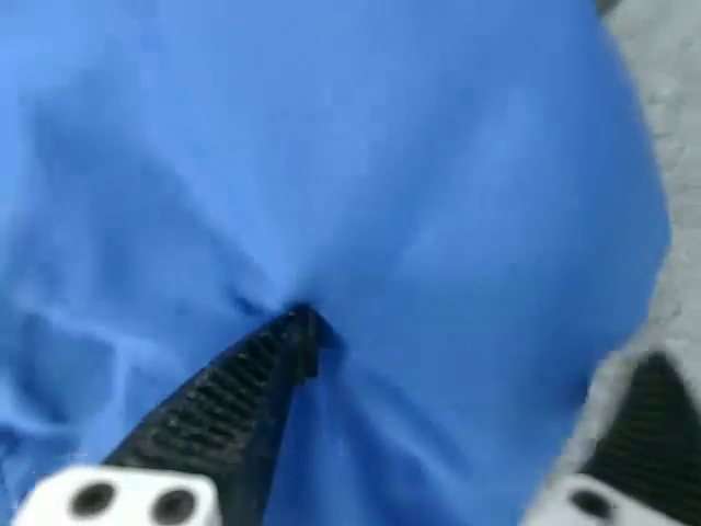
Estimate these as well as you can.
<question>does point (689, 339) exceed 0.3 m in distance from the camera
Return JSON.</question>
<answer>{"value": false}</answer>
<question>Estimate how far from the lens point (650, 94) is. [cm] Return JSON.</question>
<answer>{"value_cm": 16.0}</answer>
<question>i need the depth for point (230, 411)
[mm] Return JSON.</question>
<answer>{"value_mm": 96}</answer>
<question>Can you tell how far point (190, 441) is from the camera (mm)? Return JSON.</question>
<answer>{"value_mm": 87}</answer>
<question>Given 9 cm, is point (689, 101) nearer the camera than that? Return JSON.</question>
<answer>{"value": false}</answer>
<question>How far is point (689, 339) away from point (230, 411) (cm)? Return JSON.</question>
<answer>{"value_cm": 15.8}</answer>
